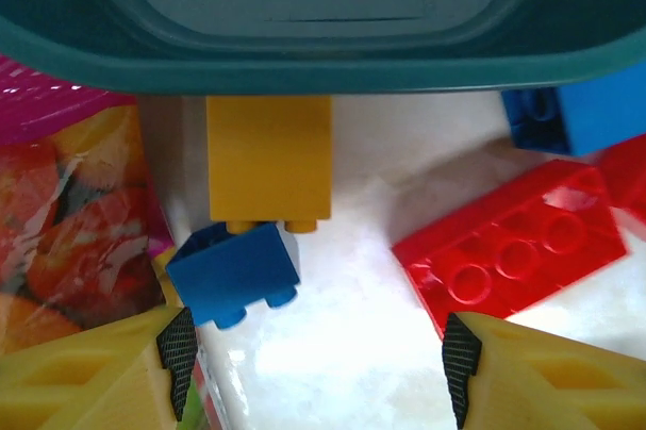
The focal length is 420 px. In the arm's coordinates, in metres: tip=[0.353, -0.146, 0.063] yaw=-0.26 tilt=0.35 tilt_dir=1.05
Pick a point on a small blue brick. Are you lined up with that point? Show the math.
Small blue brick: pixel (239, 271)
Where the gripper would land: (306, 260)
Offset right in the image: about -0.019 m
Offset up in the image: about 0.006 m, ignoring height (the point only appears below the landing spot because of the viewpoint)
Image right, in the arm's axes = (cos(yaw), sin(yaw)) = (cos(-0.26), sin(-0.26)) = (0.966, -0.257)
Image up, in the arm's axes = (-sin(yaw), cos(yaw)) = (0.257, 0.966)
Move = offset right * image right + offset up * image up = -0.019 * (0.966, -0.257) + 0.006 * (0.257, 0.966) = (-0.017, 0.011) m
Target = tip + move = (0.353, -0.146) + (-0.017, 0.011) = (0.336, -0.135) m
Distance to move = sqrt((-0.017)^2 + 0.011^2) = 0.02025 m
Lined up (within 0.02 m)? 0.02025 >= 0.02, so no
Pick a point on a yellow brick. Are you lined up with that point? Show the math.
Yellow brick: pixel (271, 159)
Where the gripper would land: (306, 260)
Offset right in the image: about -0.011 m
Offset up in the image: about 0.036 m
Image right, in the arm's axes = (cos(yaw), sin(yaw)) = (cos(-0.26), sin(-0.26)) = (0.966, -0.257)
Image up, in the arm's axes = (-sin(yaw), cos(yaw)) = (0.257, 0.966)
Move = offset right * image right + offset up * image up = -0.011 * (0.966, -0.257) + 0.036 * (0.257, 0.966) = (-0.001, 0.038) m
Target = tip + move = (0.353, -0.146) + (-0.001, 0.038) = (0.352, -0.108) m
Distance to move = sqrt((-0.001)^2 + 0.038^2) = 0.038 m
Lined up (within 0.02 m)? 0.038 >= 0.02, so no
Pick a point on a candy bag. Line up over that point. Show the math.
Candy bag: pixel (58, 208)
Where the gripper would land: (306, 260)
Offset right in the image: about -0.062 m
Offset up in the image: about 0.026 m
Image right, in the arm's axes = (cos(yaw), sin(yaw)) = (cos(-0.26), sin(-0.26)) = (0.966, -0.257)
Image up, in the arm's axes = (-sin(yaw), cos(yaw)) = (0.257, 0.966)
Move = offset right * image right + offset up * image up = -0.062 * (0.966, -0.257) + 0.026 * (0.257, 0.966) = (-0.053, 0.041) m
Target = tip + move = (0.353, -0.146) + (-0.053, 0.041) = (0.300, -0.105) m
Distance to move = sqrt((-0.053)^2 + 0.041^2) = 0.067 m
Lined up before the move (within 0.02 m)? 0.067 >= 0.02, so no
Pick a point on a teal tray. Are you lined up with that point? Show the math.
Teal tray: pixel (303, 68)
Where the gripper would land: (306, 260)
Offset right in the image: about -0.004 m
Offset up in the image: about 0.055 m
Image right, in the arm's axes = (cos(yaw), sin(yaw)) = (cos(-0.26), sin(-0.26)) = (0.966, -0.257)
Image up, in the arm's axes = (-sin(yaw), cos(yaw)) = (0.257, 0.966)
Move = offset right * image right + offset up * image up = -0.004 * (0.966, -0.257) + 0.055 * (0.257, 0.966) = (0.010, 0.054) m
Target = tip + move = (0.353, -0.146) + (0.010, 0.054) = (0.363, -0.092) m
Distance to move = sqrt(0.010^2 + 0.054^2) = 0.055 m
Lined up (within 0.02 m)? 0.055 >= 0.02, so no
